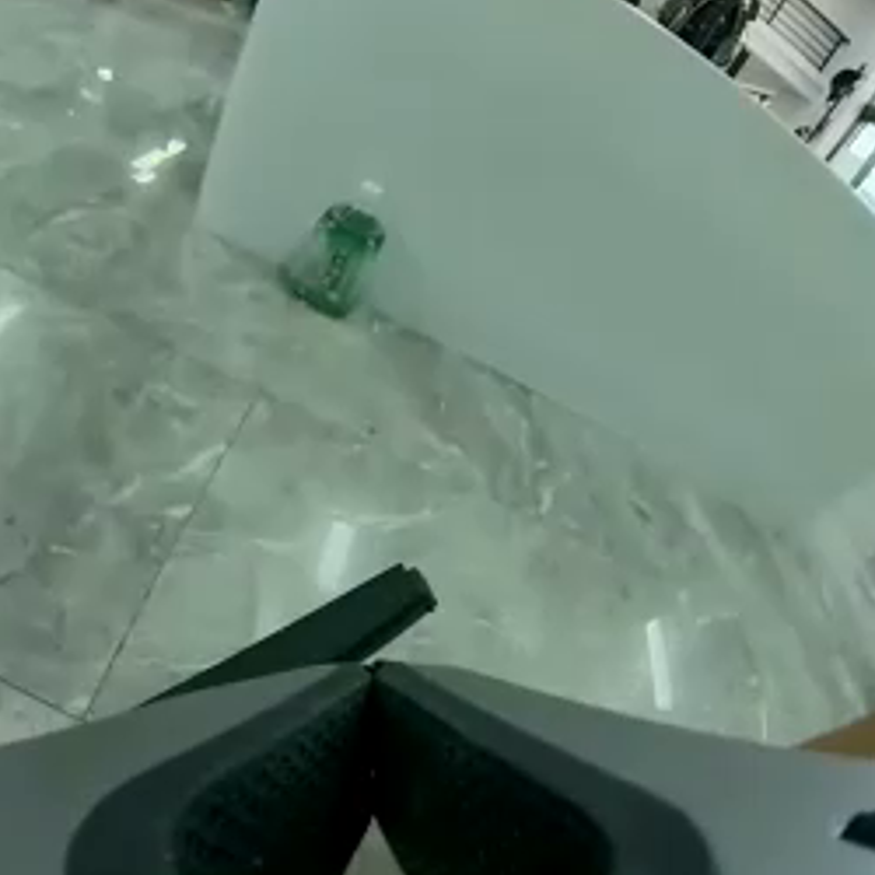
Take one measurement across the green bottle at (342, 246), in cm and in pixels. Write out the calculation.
Real size ≈ 19.6 cm
Opposite edges: (310, 301), (376, 190)
Size in the image = √((376 - 310)² + (301 - 190)²) = 129 px
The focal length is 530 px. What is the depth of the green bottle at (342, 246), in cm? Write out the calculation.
Distance from the camera = focal length × real size / size in the image = 530 × 19.6 / 129 = 80.5 cm
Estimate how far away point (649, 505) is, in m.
0.846
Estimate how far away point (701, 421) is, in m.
0.883
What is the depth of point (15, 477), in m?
0.433
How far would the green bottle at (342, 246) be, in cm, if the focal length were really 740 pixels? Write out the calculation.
Distance from the camera = focal length × real size / size in the image = 740 × 19.6 / 129 = 112.4 cm
